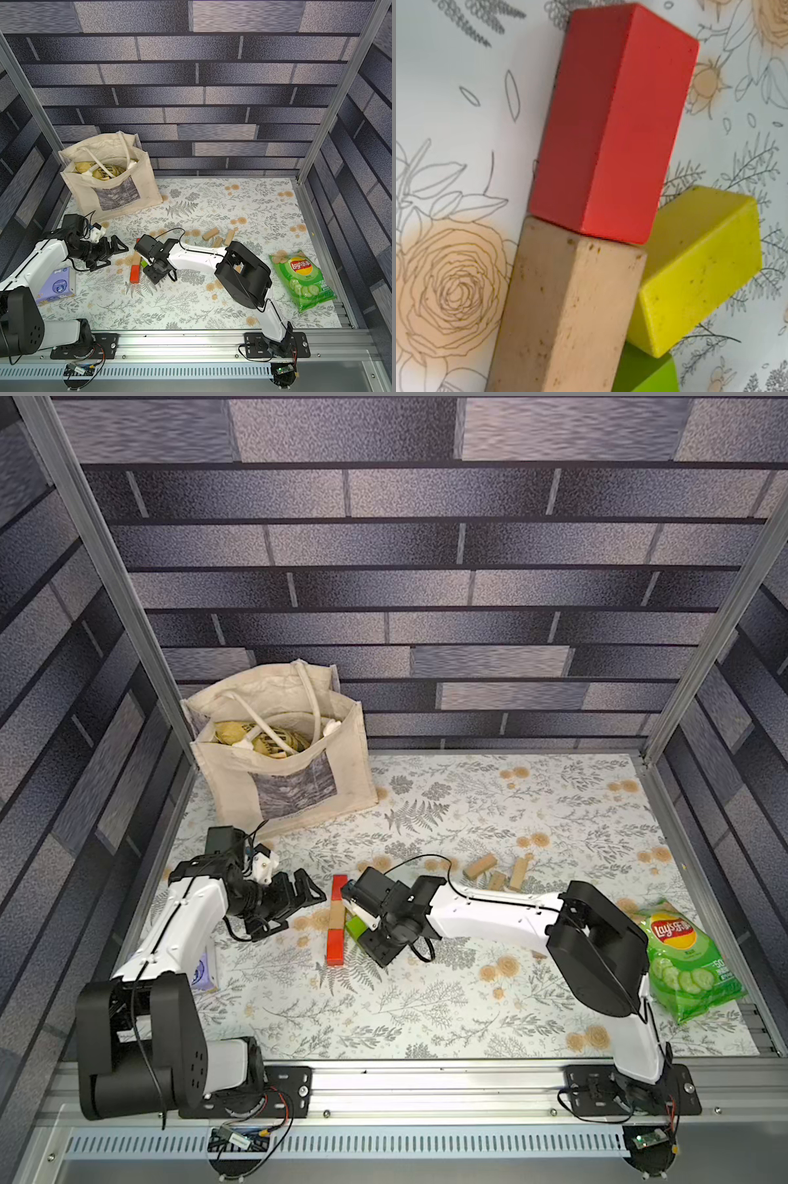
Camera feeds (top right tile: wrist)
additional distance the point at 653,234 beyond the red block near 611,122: 4.3 centimeters
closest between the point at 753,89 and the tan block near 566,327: the tan block near 566,327
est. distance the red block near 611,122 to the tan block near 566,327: 5.5 centimeters
